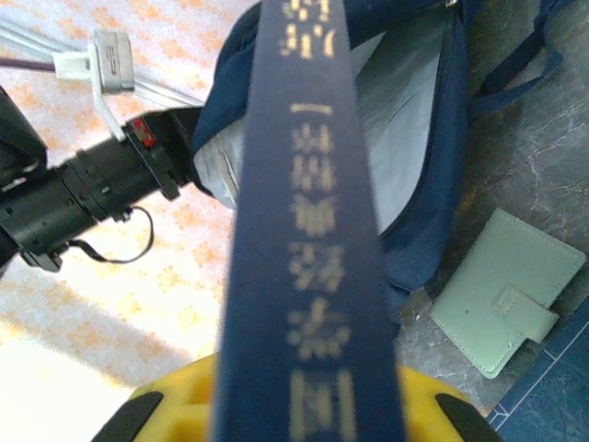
more remote of point 110,69 and point 11,280 ... point 11,280
3D distance between point 507,304 and point 110,69 (centimetres) ... 33.6
depth at point 510,345 (centimetres) ... 23.9
point 40,84 depth estimate (centimetres) ... 73.1
